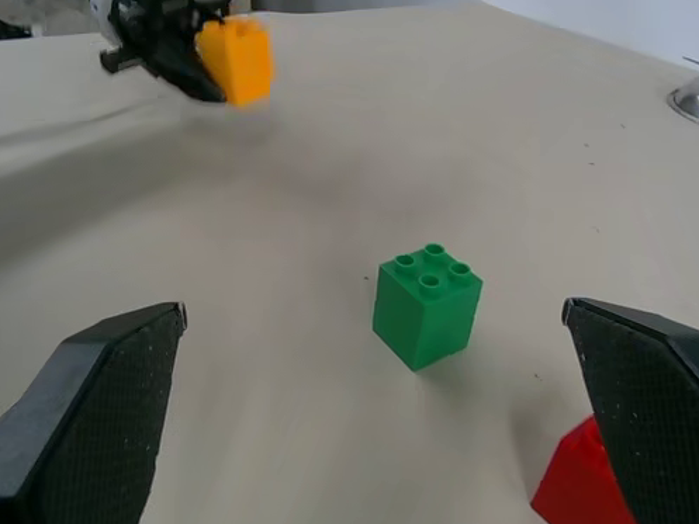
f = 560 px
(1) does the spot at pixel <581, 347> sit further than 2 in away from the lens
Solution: Yes
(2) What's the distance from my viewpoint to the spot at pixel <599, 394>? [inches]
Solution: The spot at pixel <599, 394> sits about 3.6 in away.
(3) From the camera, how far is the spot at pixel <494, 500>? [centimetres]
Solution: Close to 18.9 cm.
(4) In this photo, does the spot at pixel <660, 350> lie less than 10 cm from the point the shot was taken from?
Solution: Yes
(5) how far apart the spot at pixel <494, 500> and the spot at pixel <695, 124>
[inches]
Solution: Close to 18.4 in.
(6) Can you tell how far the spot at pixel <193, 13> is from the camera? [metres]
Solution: 0.364 m or so.
